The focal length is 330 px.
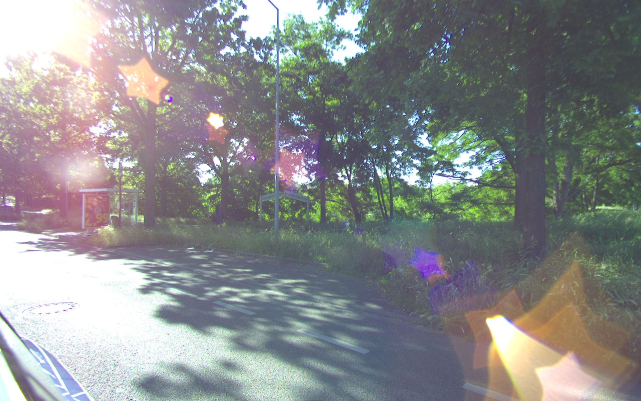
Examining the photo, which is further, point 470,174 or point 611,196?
point 611,196

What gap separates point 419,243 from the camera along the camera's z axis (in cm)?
646

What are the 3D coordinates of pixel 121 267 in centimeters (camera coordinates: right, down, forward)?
(-512, 175, 878)

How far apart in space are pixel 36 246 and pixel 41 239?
406 centimetres

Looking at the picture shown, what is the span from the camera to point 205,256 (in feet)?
34.3

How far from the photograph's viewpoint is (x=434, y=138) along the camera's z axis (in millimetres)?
26614

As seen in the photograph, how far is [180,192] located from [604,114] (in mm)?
32900

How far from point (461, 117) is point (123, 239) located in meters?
12.5

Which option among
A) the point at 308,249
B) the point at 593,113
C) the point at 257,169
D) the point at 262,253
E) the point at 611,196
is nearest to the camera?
the point at 593,113

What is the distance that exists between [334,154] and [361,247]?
771cm

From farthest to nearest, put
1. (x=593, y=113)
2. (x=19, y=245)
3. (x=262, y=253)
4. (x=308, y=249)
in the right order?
(x=19, y=245)
(x=262, y=253)
(x=308, y=249)
(x=593, y=113)

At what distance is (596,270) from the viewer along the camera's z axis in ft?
16.4

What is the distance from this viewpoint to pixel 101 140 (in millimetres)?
24819

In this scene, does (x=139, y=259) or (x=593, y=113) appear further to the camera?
(x=139, y=259)

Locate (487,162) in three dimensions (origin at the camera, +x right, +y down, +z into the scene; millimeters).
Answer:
(10234, -2107, 19837)

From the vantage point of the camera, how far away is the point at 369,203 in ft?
88.1

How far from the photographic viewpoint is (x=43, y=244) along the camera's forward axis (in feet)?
46.1

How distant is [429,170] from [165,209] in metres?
24.6

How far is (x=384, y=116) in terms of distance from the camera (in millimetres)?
5423

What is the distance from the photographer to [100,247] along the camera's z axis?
1269 centimetres

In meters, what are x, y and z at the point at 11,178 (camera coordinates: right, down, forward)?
(-31.83, -2.09, 34.90)

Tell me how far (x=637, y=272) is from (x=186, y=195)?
34314 mm

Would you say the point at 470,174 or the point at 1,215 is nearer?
the point at 470,174
